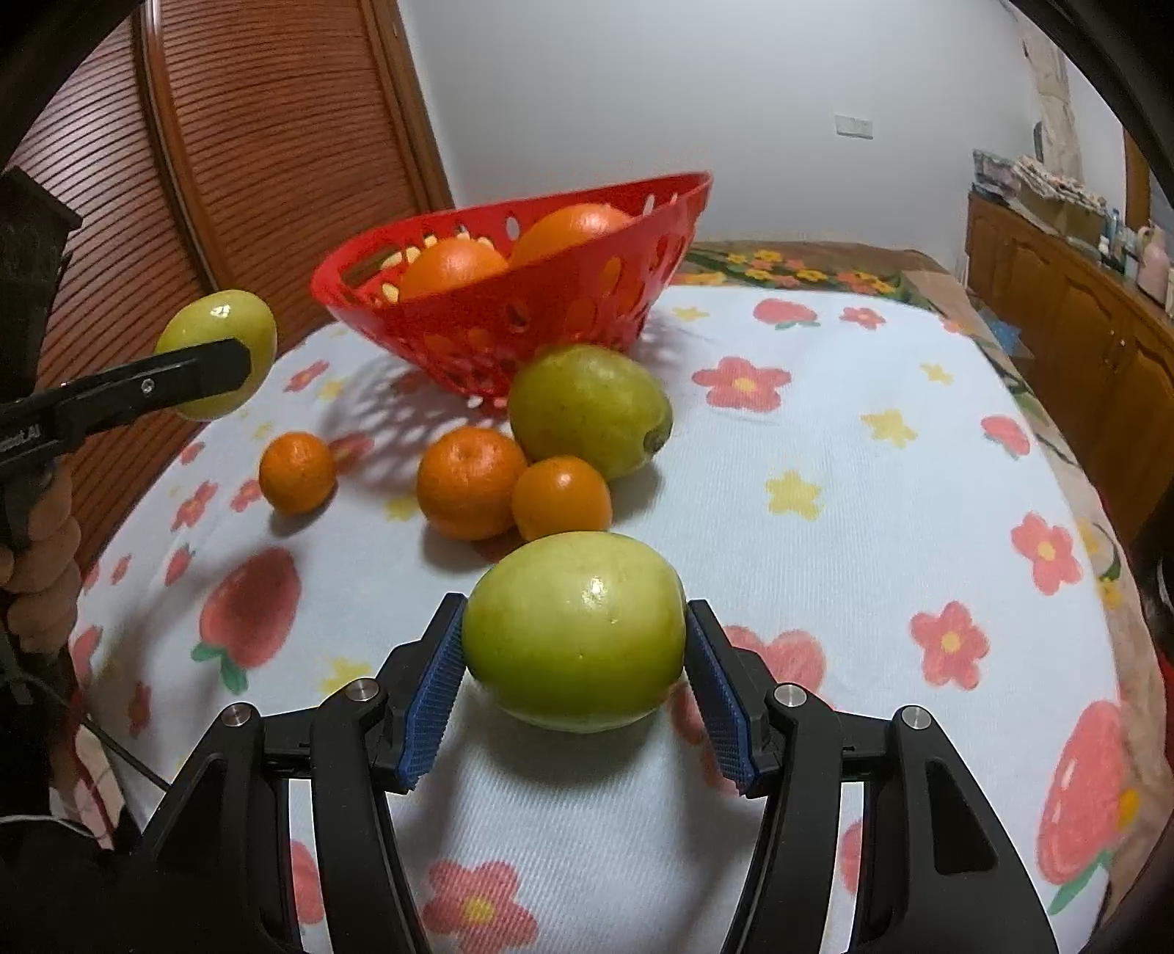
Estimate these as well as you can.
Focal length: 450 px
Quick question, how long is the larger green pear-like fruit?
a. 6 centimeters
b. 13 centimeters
a
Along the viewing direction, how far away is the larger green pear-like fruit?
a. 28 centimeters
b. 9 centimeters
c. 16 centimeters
c
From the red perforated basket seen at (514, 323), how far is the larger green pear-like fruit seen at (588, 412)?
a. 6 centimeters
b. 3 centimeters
a
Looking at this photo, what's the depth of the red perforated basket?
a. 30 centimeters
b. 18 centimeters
b
